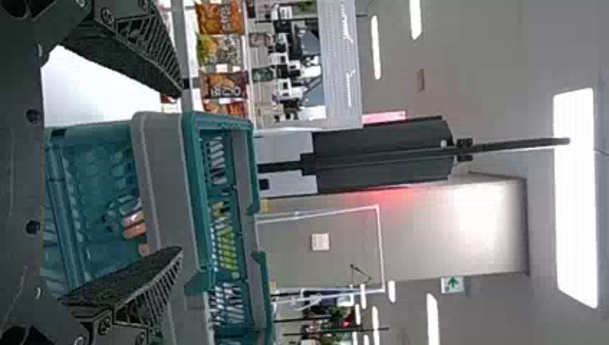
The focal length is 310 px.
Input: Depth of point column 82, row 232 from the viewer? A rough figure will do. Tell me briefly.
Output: Approximately 0.3 meters.
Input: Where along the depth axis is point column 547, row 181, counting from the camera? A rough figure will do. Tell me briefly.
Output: Roughly 2.0 meters from the viewpoint.
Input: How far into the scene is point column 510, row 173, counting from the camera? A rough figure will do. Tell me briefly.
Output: About 2.4 meters.
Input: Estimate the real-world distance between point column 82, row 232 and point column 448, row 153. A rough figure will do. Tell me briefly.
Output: Approximately 1.5 meters.
